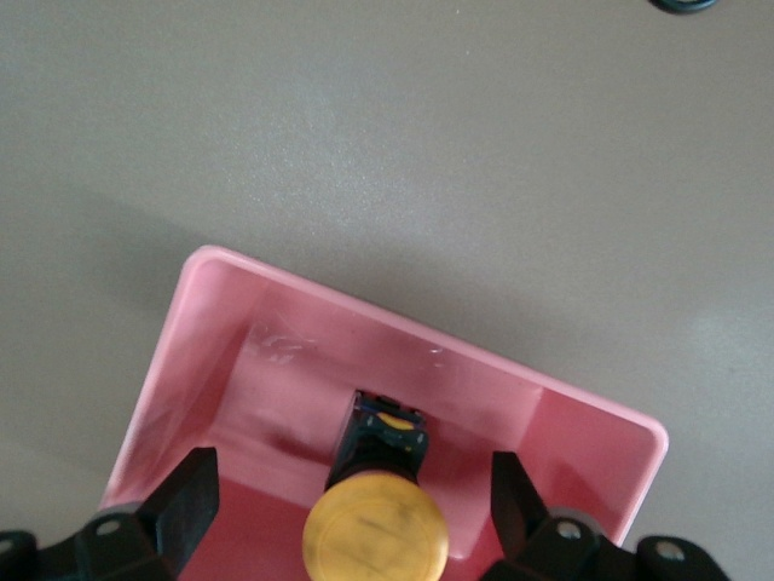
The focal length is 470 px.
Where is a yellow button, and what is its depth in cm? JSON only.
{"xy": [375, 527], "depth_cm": 12.1}
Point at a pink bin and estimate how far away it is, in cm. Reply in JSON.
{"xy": [264, 351], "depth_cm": 19.5}
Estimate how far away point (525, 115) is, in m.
0.19
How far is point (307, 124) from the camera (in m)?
0.19
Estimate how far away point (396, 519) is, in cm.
12.1
